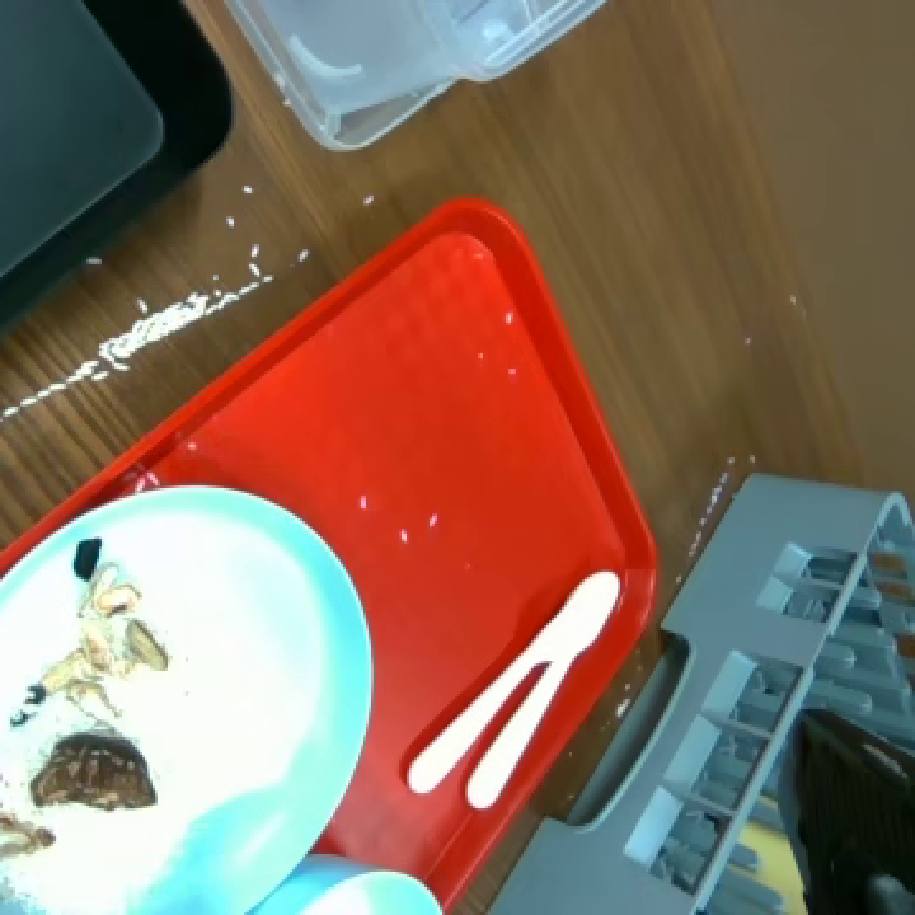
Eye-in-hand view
If the large light blue plate @ (252, 606) were nudged toward the picture's centre line, which way would it travel, right or left?
right

To move the large light blue plate @ (252, 606) toward the middle of the image, do I slide it right or left?
right

